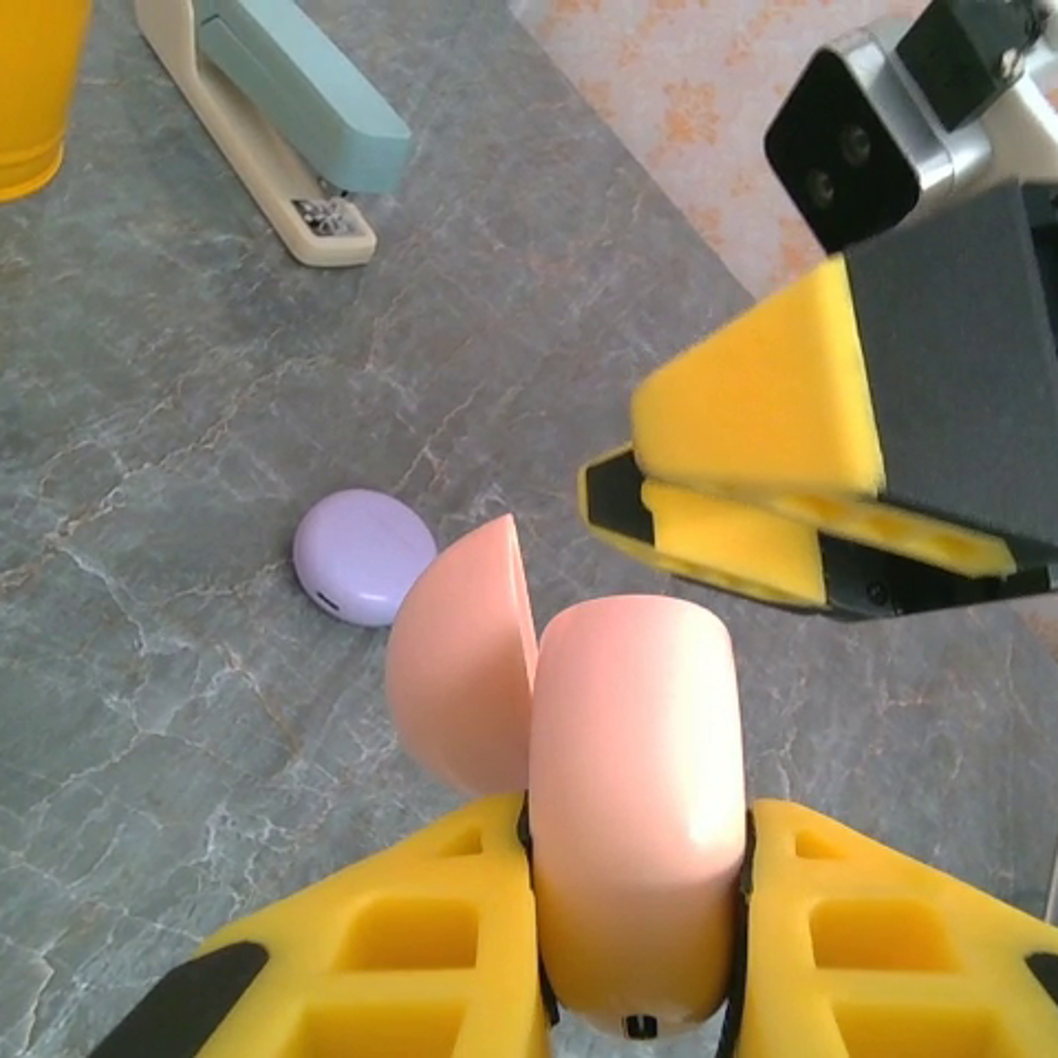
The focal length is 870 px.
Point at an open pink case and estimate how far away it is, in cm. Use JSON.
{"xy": [631, 772], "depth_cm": 7.2}
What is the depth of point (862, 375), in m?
0.123
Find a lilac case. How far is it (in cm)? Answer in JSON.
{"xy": [366, 558], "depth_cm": 28.6}
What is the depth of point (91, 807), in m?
0.218
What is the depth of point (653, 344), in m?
0.514
